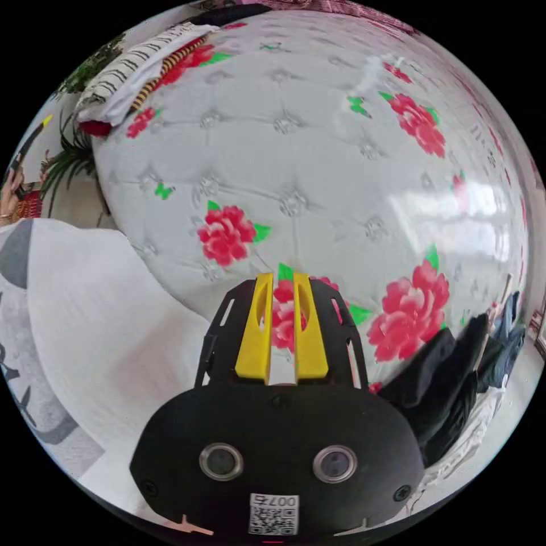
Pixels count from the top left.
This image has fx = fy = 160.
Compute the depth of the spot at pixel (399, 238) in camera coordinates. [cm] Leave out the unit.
19.7
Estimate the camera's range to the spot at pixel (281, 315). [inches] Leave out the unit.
4.5
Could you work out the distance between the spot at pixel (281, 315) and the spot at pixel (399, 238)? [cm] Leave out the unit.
22.6
